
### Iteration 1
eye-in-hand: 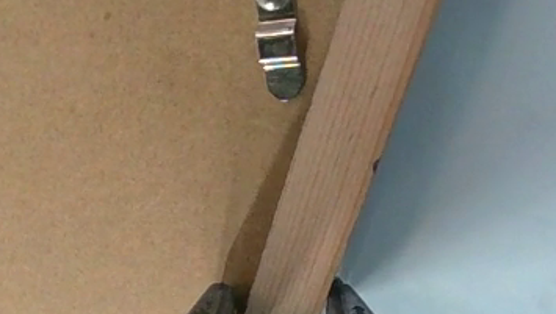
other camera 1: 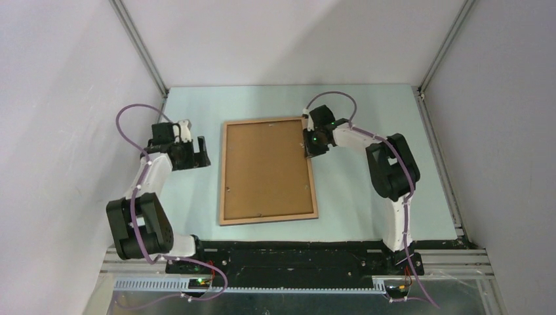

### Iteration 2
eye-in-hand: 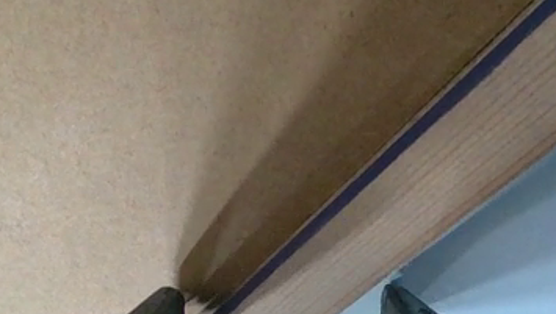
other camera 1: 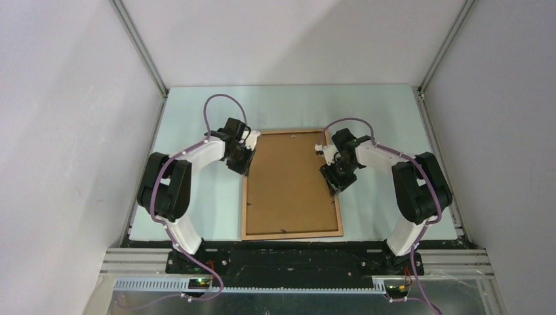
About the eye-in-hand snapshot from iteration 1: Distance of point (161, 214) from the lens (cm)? About 15.1 cm from the camera.
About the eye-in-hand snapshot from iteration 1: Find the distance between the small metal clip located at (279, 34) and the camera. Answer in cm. Around 13.2 cm.
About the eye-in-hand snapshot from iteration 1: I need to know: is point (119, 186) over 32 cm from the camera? no
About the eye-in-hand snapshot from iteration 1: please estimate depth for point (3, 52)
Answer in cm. Roughly 14.7 cm from the viewpoint.
